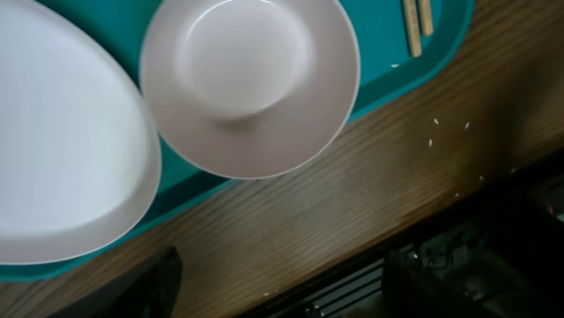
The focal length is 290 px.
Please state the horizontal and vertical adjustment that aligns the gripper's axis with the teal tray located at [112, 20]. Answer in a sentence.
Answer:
Go 10.1 cm to the left and 7.2 cm up.
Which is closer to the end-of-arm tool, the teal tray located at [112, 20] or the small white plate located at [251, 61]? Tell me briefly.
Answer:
Should be the small white plate.
